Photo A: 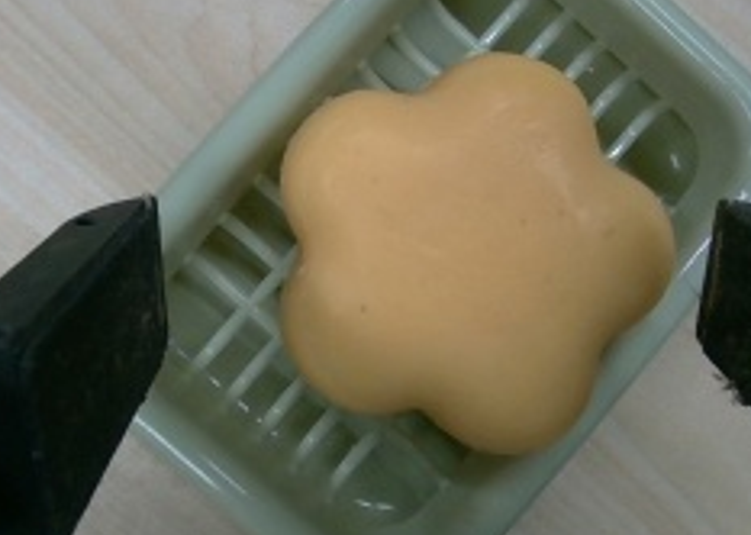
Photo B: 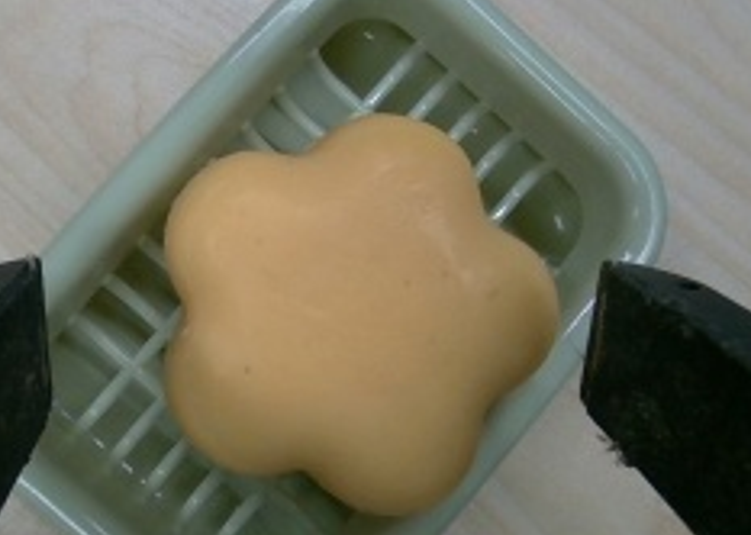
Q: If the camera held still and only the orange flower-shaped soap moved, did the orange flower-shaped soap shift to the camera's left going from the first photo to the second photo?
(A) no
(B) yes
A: B
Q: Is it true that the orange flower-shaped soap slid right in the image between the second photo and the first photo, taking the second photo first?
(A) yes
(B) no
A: A
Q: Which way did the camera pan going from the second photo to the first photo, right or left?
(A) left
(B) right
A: A
